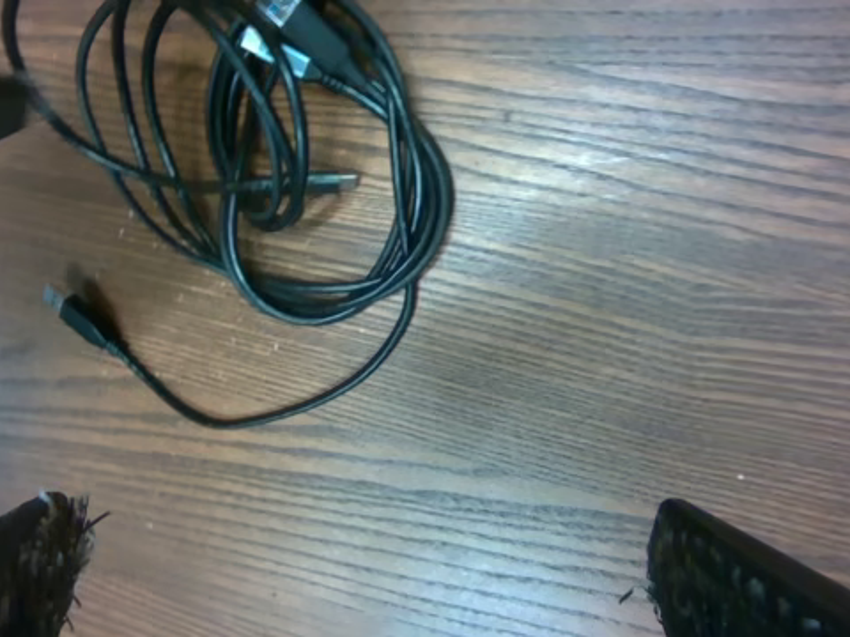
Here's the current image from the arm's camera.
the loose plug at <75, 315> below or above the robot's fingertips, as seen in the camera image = above
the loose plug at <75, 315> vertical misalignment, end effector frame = 1.9 inches down
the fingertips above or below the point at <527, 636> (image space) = above
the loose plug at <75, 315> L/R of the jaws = left
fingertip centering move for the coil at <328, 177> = 0.8 inches left and 0.9 inches up
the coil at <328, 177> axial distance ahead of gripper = 6.9 inches
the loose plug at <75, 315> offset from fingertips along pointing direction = 7.4 inches
